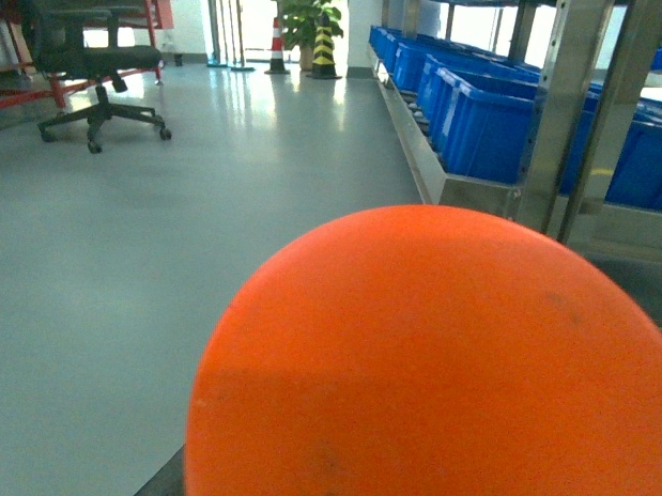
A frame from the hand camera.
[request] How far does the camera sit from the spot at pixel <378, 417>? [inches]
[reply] Approximately 2.4in.
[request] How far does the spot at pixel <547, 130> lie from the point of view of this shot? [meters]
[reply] 0.697m, roughly.
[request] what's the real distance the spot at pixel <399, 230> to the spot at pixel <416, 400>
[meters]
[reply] My estimate is 0.035m.
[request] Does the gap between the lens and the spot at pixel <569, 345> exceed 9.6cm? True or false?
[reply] False.
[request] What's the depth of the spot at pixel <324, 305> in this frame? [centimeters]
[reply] About 7.3cm.
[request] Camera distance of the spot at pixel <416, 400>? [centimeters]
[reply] Its depth is about 6.2cm.
